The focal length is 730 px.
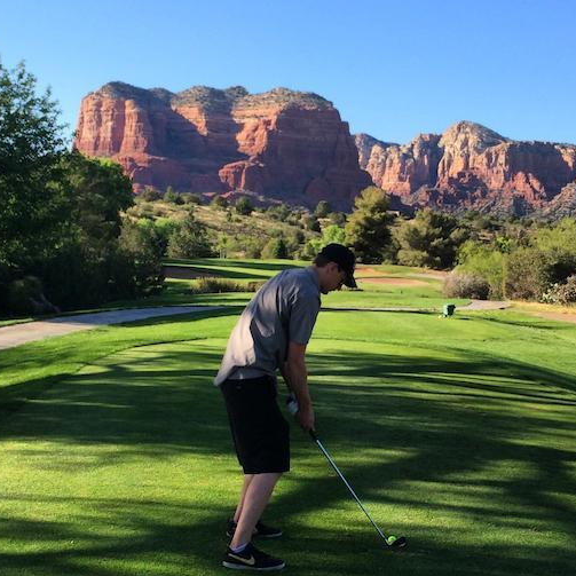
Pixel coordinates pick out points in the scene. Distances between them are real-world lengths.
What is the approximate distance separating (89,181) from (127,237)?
13.2m

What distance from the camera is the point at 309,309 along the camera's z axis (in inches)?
176

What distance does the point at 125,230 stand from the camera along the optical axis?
51.1m

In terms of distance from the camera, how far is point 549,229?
154 ft

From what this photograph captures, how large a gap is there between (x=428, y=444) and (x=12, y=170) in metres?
31.2

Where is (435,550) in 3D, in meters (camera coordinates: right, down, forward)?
(0.99, 1.76, 4.82)

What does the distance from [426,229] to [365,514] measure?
2627 inches

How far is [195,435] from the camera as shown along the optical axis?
7.65 meters

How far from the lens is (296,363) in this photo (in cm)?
456

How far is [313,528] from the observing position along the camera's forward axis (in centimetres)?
519

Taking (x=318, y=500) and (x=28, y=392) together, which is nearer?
(x=318, y=500)

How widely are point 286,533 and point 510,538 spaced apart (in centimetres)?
158

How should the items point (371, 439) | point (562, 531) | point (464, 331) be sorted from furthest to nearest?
point (464, 331) → point (371, 439) → point (562, 531)

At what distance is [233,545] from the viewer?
445 centimetres

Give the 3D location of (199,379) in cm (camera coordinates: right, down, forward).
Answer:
(-131, 136, 1092)

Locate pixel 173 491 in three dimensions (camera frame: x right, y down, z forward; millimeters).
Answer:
(-916, 1634, 5859)

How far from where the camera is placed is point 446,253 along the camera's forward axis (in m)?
70.8

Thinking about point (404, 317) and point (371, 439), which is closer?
point (371, 439)

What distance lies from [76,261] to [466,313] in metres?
19.3

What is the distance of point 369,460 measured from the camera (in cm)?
688

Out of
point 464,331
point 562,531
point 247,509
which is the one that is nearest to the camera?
point 247,509

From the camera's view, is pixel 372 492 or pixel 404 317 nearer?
pixel 372 492

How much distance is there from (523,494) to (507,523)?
30.9 inches
